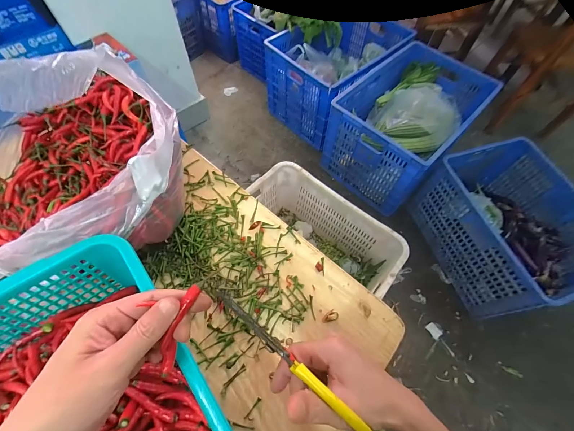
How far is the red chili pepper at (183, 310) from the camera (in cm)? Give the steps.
Edge pixels: (195, 284), (162, 375)
Actual size ≈ 8.3 cm
Size in the image = √((195 - 162)² + (375 - 284)²) = 97 px
Focal length ≈ 270 px
Distance from the camera = focal length · actual size / size in the image = 270 · 8.3 / 97 = 23.1 cm
